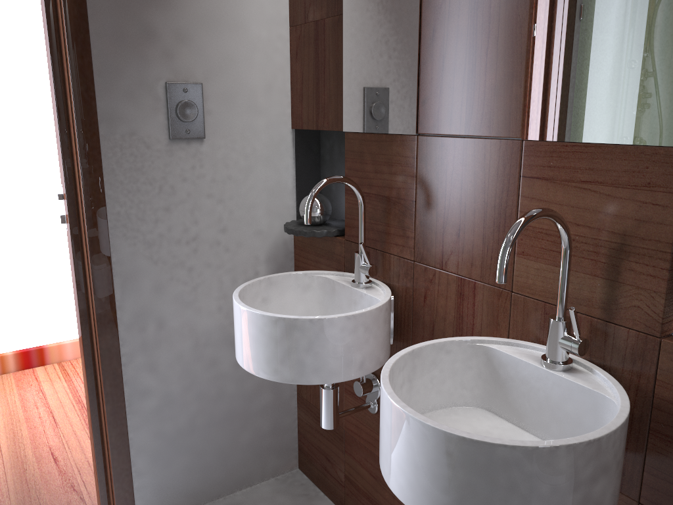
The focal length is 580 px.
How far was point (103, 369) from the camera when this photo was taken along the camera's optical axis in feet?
5.71

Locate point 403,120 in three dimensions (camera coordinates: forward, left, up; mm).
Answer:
(1451, -166, 330)

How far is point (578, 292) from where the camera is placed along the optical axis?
1104 mm

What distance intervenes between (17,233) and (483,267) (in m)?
2.56

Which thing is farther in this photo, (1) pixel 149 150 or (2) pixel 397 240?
(1) pixel 149 150

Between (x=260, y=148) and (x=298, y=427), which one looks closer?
(x=260, y=148)

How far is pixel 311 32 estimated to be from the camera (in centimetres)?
175

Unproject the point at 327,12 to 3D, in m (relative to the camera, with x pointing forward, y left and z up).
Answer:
(1.67, 0.03, 0.69)

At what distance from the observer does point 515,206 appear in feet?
3.94

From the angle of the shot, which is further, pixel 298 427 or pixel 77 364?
pixel 77 364

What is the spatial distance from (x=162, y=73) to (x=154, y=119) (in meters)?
0.13

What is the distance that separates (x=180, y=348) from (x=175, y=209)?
447 millimetres

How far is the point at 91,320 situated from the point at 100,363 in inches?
5.1

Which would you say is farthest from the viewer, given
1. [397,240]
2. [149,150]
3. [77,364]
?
[77,364]

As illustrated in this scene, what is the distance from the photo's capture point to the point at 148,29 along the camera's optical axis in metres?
1.63

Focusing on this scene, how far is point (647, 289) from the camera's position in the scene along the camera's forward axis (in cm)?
99

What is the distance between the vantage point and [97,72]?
1576 millimetres

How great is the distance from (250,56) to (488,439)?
1392 millimetres

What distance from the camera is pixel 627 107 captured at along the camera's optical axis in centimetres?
97

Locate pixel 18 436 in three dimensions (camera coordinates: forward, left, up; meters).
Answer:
(2.45, 1.33, -0.77)

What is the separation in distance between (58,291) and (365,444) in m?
2.10

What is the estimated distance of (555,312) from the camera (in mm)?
1153

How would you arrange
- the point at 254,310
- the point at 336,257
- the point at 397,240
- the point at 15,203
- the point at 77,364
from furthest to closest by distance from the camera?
1. the point at 77,364
2. the point at 15,203
3. the point at 336,257
4. the point at 397,240
5. the point at 254,310
